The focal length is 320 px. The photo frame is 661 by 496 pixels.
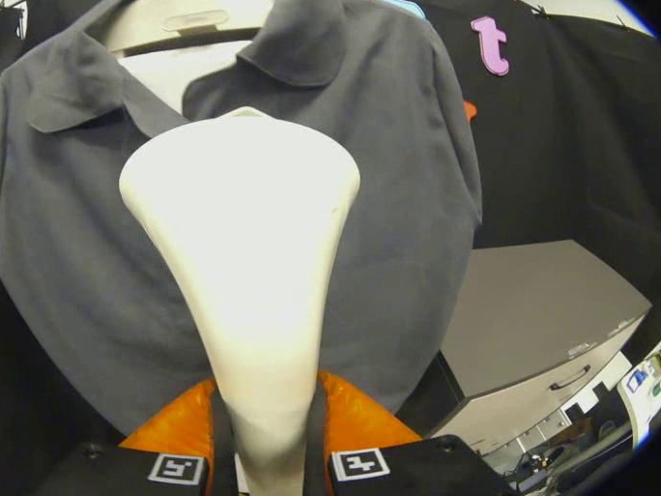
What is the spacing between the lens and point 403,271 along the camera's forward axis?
0.929 ft

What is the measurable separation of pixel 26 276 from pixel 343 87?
1.071ft

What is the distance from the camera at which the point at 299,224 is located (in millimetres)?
114

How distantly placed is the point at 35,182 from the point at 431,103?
0.34 meters

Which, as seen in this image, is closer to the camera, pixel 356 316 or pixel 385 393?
pixel 356 316

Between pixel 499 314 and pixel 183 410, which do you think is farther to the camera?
pixel 499 314

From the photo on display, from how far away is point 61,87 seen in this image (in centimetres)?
13.9

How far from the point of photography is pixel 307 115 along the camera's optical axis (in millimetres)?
212

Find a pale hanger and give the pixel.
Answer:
(193, 6)

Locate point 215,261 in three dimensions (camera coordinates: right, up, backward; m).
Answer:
(-0.040, -0.006, -0.105)

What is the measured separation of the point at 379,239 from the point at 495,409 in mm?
333

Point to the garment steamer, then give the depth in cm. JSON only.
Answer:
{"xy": [244, 272], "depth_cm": 10.7}

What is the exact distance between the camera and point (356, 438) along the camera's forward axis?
0.282ft

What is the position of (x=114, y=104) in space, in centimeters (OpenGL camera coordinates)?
(-14.2, 11.5, -15.8)

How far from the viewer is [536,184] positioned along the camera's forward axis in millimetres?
1253

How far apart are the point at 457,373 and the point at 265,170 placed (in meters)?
0.33

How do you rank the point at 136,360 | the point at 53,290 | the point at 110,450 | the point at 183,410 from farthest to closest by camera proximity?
the point at 136,360 → the point at 53,290 → the point at 183,410 → the point at 110,450

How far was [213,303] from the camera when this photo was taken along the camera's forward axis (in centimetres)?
10.6

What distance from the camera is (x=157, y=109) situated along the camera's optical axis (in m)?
0.17
